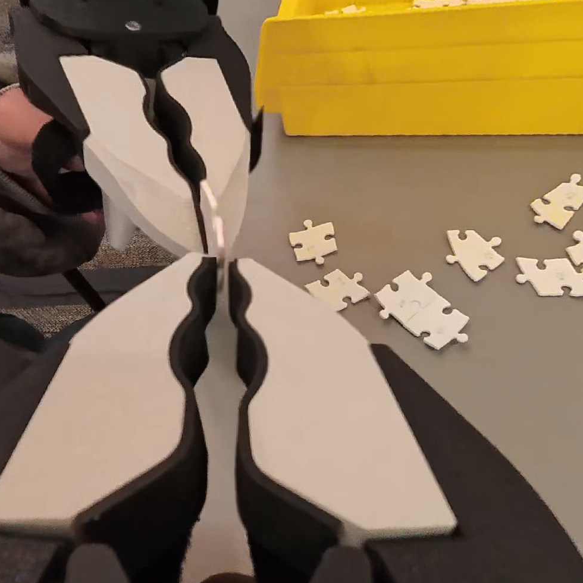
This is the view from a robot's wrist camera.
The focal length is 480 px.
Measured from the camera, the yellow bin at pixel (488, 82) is 33.5 centimetres away.
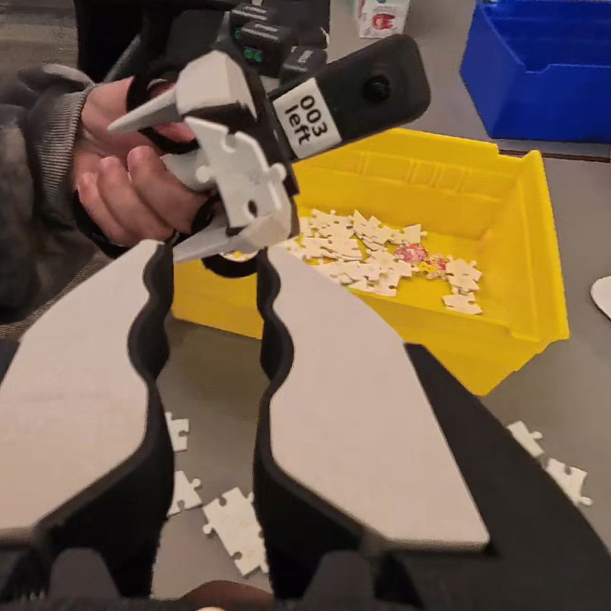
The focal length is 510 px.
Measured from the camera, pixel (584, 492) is 40.0 centimetres away.
